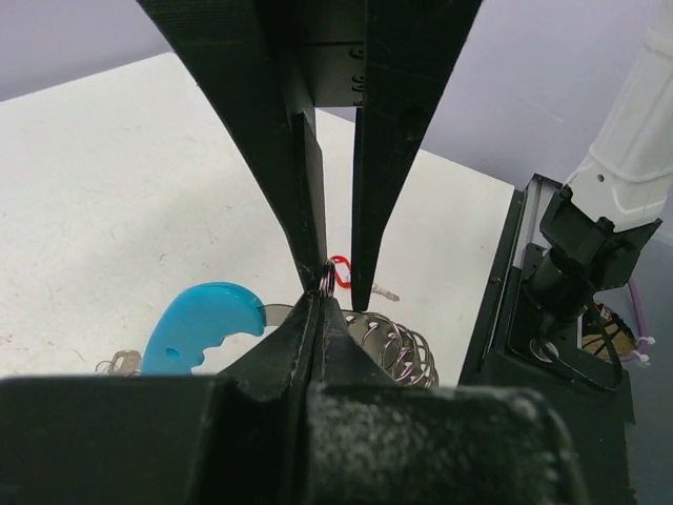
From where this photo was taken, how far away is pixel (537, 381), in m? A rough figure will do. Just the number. 0.40
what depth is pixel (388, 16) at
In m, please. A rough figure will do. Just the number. 0.08
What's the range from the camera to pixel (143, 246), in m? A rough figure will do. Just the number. 0.43
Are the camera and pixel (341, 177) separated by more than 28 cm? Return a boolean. true
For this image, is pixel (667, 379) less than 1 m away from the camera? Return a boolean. true
